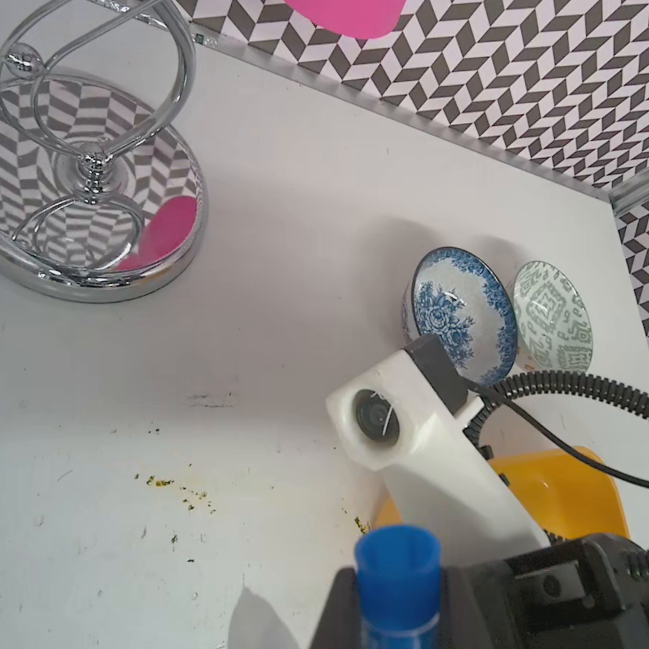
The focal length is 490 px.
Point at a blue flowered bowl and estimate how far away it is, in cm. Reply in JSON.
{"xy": [457, 306], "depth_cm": 48.0}
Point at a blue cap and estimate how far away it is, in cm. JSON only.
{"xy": [399, 553], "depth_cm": 9.1}
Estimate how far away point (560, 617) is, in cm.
15.5
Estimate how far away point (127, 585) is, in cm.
28.3
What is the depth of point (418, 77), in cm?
53.1
